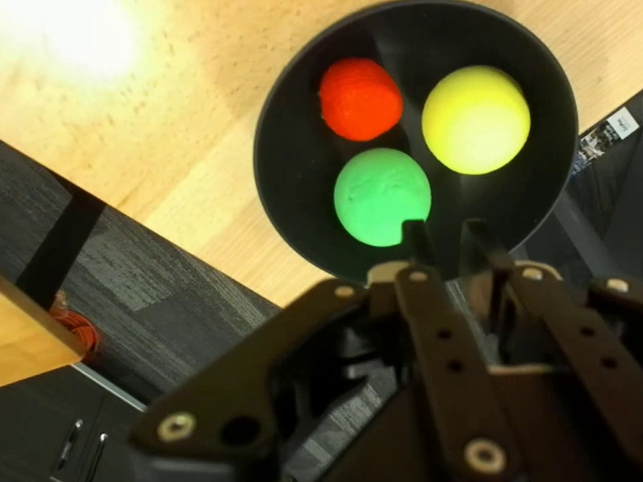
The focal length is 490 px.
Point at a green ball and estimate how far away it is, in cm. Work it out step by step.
Position in the image: (381, 197)
Edges: (344, 228), (418, 164)
Span in pixels = sqrt((418 - 344)^2 + (228 - 164)^2) = 98 px
True span ≈ 5.6 cm
Depth = focal length * true span / span in pixels = 490 * 5.6 / 98 = 28.0 cm
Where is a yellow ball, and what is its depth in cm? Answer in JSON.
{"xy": [476, 120], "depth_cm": 25.3}
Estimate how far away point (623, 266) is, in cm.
138.4
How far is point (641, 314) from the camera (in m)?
0.114
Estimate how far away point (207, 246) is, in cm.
36.3
